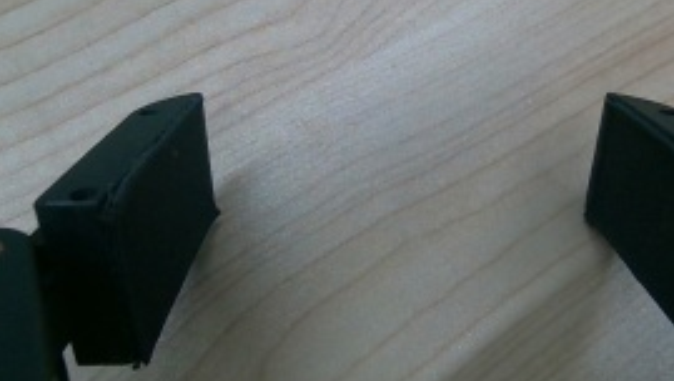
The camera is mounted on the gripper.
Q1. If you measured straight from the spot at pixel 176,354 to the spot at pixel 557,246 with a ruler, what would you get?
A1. 7.0 cm

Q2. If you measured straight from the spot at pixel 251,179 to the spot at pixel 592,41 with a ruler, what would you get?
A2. 7.9 cm

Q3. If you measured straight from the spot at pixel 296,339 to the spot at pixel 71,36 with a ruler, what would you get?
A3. 8.3 cm

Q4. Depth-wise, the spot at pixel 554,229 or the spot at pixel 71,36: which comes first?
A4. The spot at pixel 554,229

